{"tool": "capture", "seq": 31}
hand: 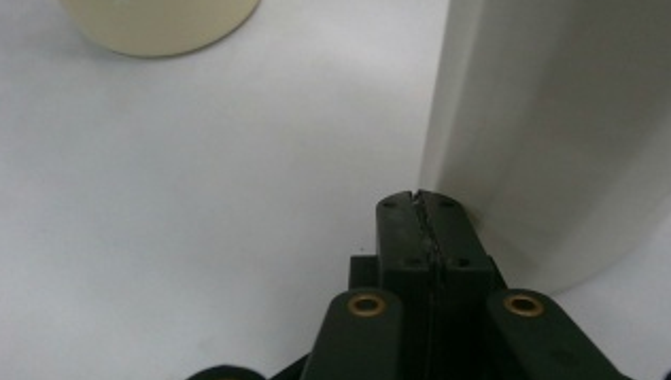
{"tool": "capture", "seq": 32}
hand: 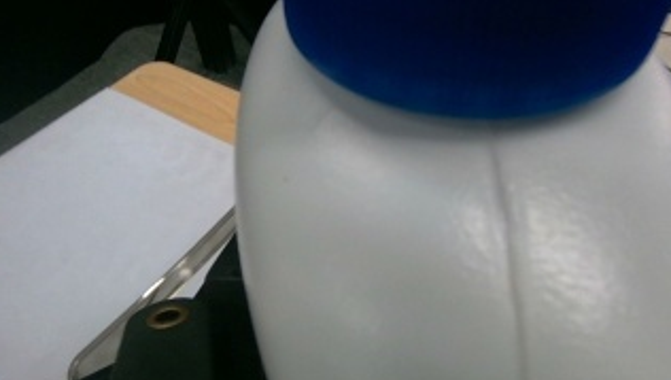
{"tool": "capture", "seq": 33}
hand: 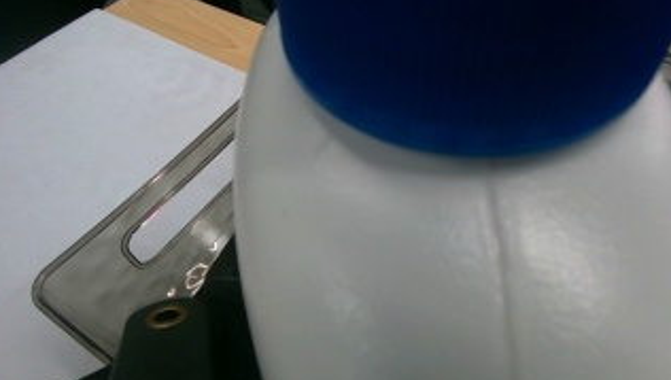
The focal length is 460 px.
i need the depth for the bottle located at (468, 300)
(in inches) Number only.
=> 2.3
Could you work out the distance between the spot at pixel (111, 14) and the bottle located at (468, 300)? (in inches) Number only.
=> 19.3
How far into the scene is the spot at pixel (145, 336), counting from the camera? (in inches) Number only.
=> 2.9
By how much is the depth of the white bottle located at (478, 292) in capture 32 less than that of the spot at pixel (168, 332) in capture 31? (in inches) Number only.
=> 2.8
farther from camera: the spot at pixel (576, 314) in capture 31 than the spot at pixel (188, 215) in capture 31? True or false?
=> false
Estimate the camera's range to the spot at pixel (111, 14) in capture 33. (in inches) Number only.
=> 17.9
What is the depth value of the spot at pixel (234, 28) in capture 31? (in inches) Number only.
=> 7.4
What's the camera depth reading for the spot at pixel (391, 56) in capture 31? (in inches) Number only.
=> 7.0
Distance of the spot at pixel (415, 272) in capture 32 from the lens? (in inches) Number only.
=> 2.4
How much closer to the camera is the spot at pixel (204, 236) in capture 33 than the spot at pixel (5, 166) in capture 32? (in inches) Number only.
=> 6.0
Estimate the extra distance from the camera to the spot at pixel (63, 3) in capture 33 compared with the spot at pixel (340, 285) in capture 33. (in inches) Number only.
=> 52.2
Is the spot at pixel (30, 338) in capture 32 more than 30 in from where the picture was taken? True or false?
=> false
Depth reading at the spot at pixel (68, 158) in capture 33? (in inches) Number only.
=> 13.0
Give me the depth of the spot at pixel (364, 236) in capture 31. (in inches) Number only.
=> 5.5
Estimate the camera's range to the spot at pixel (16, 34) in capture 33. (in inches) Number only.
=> 52.2
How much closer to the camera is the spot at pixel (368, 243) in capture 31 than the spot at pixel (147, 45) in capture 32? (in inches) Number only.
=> 60.3
